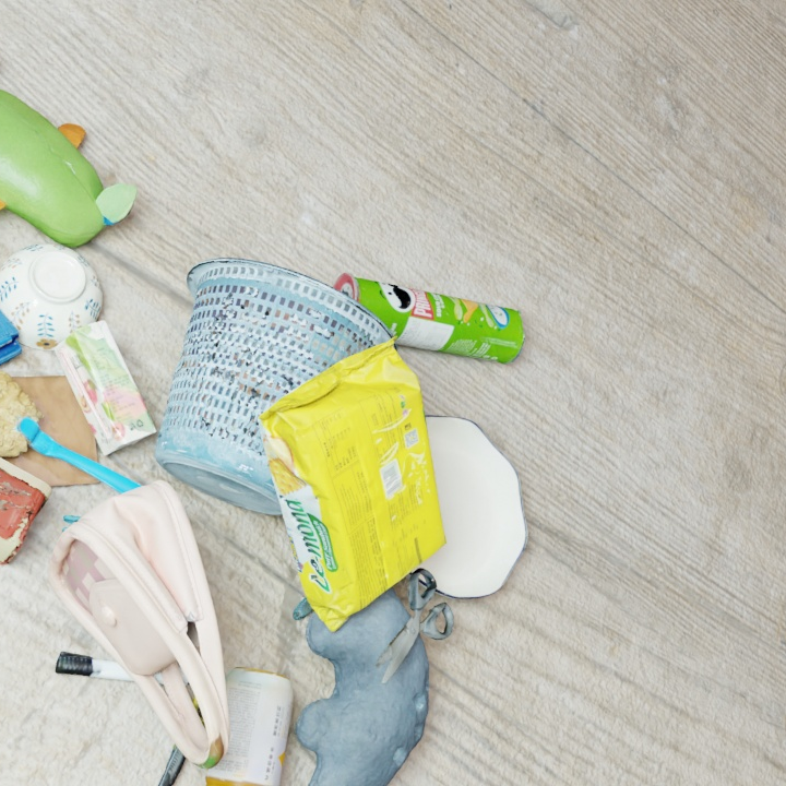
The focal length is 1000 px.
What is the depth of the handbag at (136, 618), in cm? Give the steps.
Edge pixels: (106, 498), (206, 768)
Actual span across the line of sight: about 24.7 cm
Span in pixels = sqrt((206 - 106)^2 + (768 - 498)^2) = 288 px
Distance from the camera = focal length * actual span / span in pixels = 1000 * 24.7 / 288 = 85.8 cm
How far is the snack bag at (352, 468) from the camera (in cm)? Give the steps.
Edge pixels: (328, 368), (389, 588)
Actual span across the line of sight: about 21.2 cm
Span in pixels = sqrt((389 - 328)^2 + (588 - 368)^2) = 228 px
Distance from the camera = focal length * actual span / span in pixels = 1000 * 21.2 / 228 = 93.0 cm
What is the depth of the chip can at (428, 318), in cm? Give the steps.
Edge pixels: (334, 287), (523, 328)
Actual span across the line of sight: about 22.9 cm
Span in pixels = sqrt((523 - 334)^2 + (328 - 287)^2) = 193 px
Distance from the camera = focal length * actual span / span in pixels = 1000 * 22.9 / 193 = 118.7 cm
